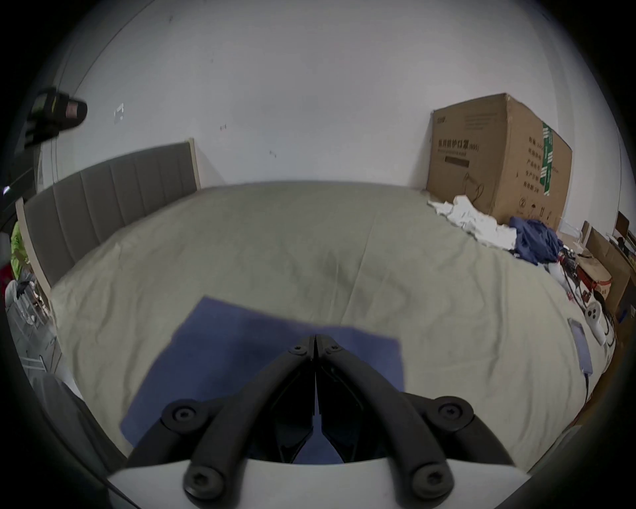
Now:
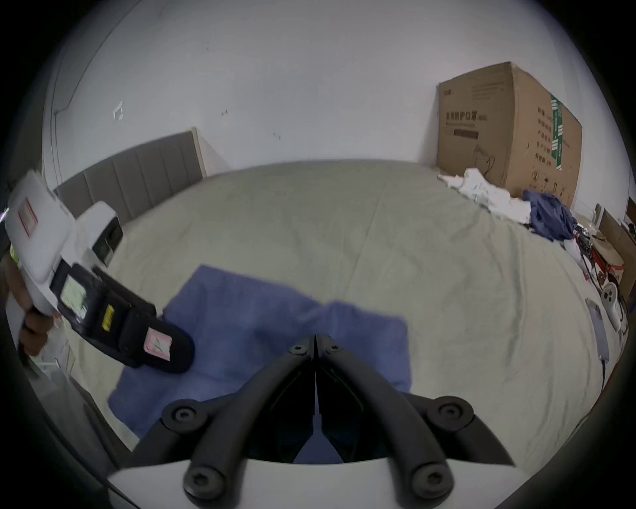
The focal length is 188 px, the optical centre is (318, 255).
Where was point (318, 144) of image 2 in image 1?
[312, 166]
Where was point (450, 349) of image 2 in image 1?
[434, 371]
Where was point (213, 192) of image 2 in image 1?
[208, 207]
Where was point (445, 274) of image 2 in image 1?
[431, 302]
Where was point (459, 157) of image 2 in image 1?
[449, 182]
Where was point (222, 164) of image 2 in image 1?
[216, 178]
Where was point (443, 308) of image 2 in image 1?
[429, 334]
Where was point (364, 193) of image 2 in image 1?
[357, 219]
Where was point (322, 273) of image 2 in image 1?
[319, 301]
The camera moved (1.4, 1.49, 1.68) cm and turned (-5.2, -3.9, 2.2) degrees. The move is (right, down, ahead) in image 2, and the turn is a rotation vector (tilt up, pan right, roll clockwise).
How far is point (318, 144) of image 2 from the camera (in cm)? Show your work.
Match in image 1: (312, 166)
Lens distortion: too large to triangulate
Estimated depth: about 94.7 cm
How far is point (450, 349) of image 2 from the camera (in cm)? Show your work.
Match in image 1: (434, 371)
Lens distortion: too large to triangulate
Estimated depth: about 13.2 cm
